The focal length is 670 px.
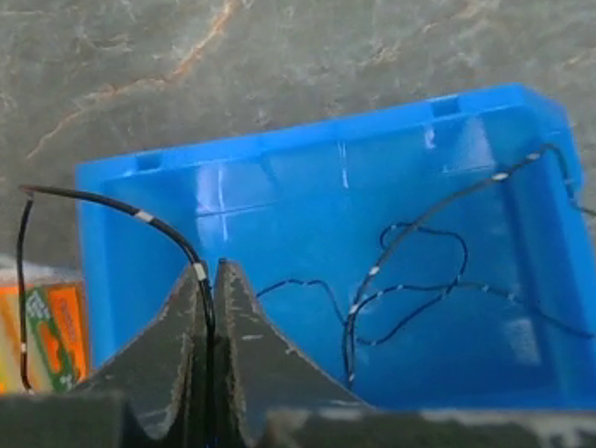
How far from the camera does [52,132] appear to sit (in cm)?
43.2

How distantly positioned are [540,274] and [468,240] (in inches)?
1.64

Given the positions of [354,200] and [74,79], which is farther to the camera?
[74,79]

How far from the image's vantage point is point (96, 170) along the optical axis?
0.31 m

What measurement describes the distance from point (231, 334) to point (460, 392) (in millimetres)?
307

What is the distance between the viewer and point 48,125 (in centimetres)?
43.3

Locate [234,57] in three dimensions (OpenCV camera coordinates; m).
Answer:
(-0.041, -0.108, 0.428)

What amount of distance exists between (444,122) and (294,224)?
0.433ft

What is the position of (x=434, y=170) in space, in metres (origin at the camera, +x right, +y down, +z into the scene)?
(0.075, -0.030, 0.384)

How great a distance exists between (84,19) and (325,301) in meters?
0.25

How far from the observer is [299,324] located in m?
0.40

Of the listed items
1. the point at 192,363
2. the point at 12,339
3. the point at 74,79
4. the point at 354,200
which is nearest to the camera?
the point at 192,363

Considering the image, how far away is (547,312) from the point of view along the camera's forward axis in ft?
1.23

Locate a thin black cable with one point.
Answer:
(152, 223)

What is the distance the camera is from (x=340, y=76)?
1.376 ft

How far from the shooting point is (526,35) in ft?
1.35

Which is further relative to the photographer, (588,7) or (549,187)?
(588,7)

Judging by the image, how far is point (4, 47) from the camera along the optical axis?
17.51 inches
